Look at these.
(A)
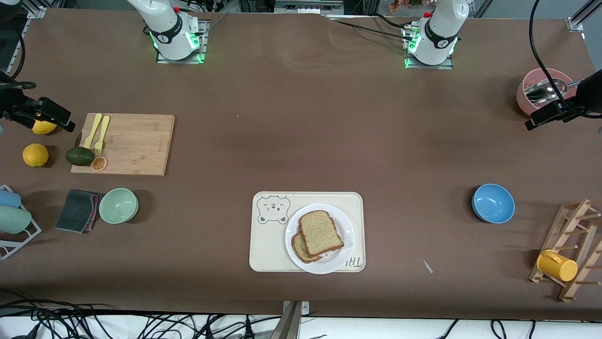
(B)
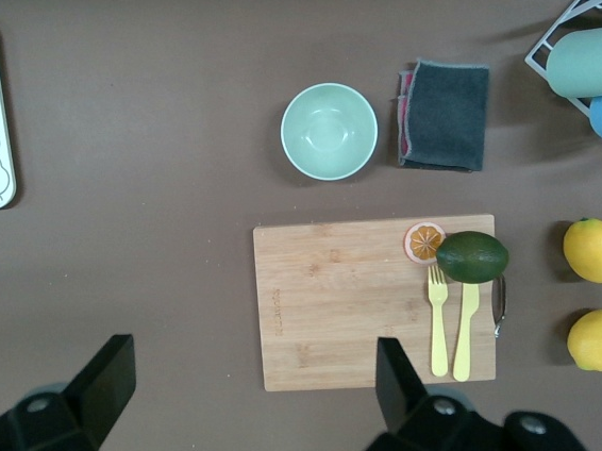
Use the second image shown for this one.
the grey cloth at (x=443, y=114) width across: 11.7cm
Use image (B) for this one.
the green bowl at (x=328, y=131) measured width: 12.1cm
